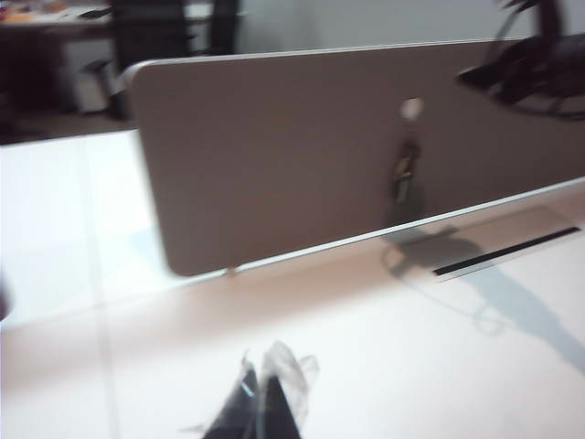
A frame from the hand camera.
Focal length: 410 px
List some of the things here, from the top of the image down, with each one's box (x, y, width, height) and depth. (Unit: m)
black office chair: [83, 0, 111, 119], 2.852 m
brown desk divider panel: [128, 42, 457, 233], 0.583 m

